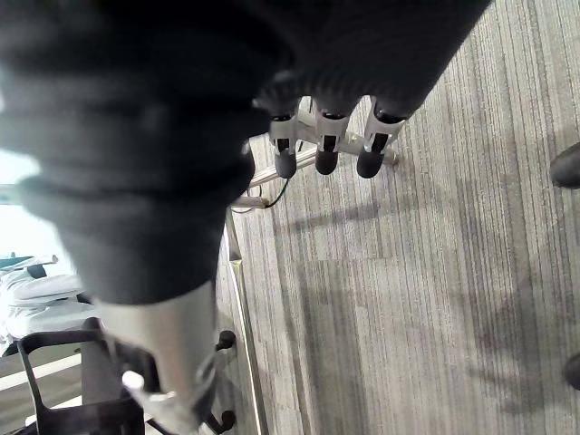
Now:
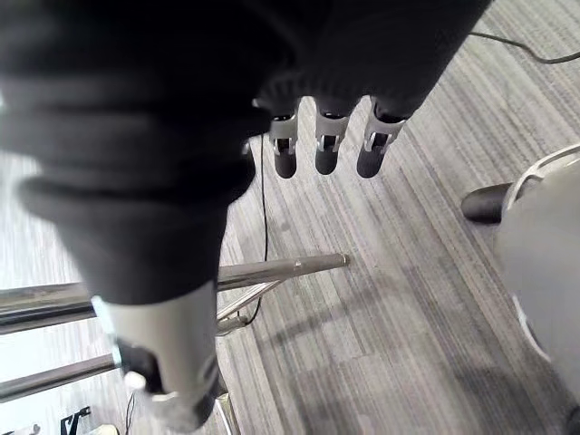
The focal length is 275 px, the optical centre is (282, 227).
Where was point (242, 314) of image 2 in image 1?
[264, 195]
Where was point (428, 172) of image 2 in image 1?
[537, 68]
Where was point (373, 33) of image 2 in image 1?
on the gripper
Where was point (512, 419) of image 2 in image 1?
[510, 342]
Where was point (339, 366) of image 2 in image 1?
[351, 262]
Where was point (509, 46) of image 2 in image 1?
out of view
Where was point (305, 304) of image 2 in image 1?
[333, 198]
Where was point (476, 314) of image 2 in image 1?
[519, 241]
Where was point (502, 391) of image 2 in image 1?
[511, 317]
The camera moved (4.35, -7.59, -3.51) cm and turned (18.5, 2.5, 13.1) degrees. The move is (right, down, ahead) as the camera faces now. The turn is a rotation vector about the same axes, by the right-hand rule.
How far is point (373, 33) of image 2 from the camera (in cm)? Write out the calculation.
Match in image 1: it moves with the camera, so can't triangulate
Depth ≈ 6.4 cm
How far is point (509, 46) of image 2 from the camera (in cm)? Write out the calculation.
Match in image 1: out of view, so can't triangulate
Depth ≈ 49.8 cm
